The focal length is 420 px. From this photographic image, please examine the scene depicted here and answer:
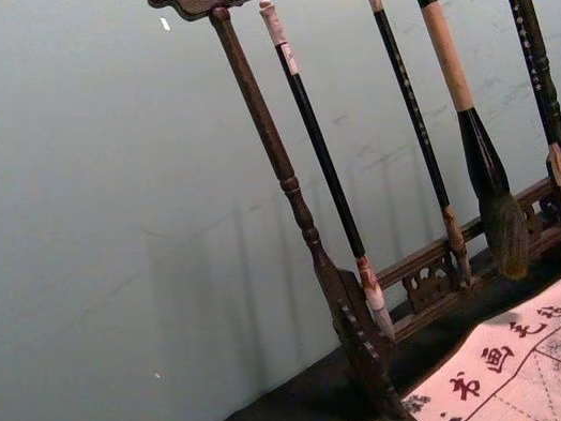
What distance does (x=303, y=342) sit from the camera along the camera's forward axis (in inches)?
16.28

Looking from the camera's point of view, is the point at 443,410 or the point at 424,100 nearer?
the point at 443,410

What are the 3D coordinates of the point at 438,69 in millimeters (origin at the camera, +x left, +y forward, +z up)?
(-163, 432, 146)

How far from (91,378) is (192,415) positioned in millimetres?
97

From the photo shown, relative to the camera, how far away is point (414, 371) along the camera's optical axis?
0.862 ft

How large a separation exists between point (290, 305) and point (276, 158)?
21.0 centimetres

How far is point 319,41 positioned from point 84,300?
30.9 cm

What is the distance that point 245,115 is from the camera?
37.9cm

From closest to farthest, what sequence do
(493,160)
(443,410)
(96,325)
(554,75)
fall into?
(443,410) → (493,160) → (96,325) → (554,75)

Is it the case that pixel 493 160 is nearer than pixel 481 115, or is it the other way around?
pixel 493 160

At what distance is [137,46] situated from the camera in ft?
1.11

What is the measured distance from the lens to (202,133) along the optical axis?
0.37 m

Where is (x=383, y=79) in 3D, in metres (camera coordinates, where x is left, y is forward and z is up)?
(-0.102, 0.415, 0.129)

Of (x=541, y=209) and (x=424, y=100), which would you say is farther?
(x=424, y=100)

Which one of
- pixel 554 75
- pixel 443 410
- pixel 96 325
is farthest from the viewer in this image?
pixel 554 75

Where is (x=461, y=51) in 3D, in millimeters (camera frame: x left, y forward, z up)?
(-190, 439, 166)

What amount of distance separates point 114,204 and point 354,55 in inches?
10.21

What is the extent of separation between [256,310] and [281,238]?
72 millimetres

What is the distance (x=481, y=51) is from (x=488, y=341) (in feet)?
1.06

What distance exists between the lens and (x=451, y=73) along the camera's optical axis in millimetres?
258

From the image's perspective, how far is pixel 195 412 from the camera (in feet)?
1.28

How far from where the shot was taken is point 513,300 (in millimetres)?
281

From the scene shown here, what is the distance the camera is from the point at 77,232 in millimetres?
345
